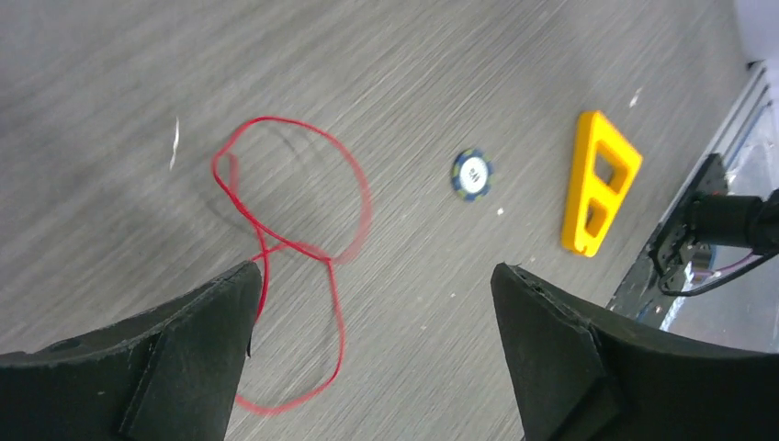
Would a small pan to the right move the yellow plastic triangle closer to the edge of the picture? No
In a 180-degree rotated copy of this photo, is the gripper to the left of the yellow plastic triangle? No
